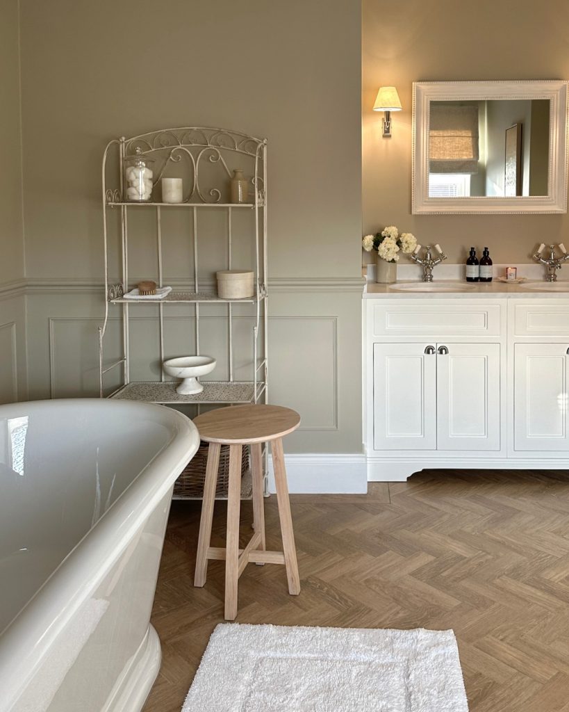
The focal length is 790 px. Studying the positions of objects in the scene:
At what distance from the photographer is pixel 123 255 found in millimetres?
3479

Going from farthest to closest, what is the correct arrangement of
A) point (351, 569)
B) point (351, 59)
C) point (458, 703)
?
1. point (351, 59)
2. point (351, 569)
3. point (458, 703)

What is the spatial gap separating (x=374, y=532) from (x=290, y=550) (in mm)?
655

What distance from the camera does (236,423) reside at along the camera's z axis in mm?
2750

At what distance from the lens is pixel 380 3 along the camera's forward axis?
4090 millimetres

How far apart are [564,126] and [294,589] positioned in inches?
111

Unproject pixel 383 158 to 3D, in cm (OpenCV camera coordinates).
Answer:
(53, -105, 421)

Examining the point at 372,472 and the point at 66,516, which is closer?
the point at 66,516

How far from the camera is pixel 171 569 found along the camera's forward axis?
2.91 meters

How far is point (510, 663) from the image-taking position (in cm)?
229

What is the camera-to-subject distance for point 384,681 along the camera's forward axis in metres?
2.21

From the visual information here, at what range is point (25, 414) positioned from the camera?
250 cm

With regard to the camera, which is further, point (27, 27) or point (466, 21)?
point (466, 21)

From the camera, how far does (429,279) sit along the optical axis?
4219mm

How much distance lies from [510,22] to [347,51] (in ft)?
3.80

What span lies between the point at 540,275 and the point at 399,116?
3.72 feet

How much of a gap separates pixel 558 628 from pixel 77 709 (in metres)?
1.55

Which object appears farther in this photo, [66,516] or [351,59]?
[351,59]

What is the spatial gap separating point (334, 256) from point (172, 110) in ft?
3.11

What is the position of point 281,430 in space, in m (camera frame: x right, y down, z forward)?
(-0.01, 0.25, 2.67)

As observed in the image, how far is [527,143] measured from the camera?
4109mm

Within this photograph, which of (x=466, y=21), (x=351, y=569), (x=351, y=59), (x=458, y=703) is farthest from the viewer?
(x=466, y=21)

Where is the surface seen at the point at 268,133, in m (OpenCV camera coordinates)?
(-0.07, -0.97, 3.46)
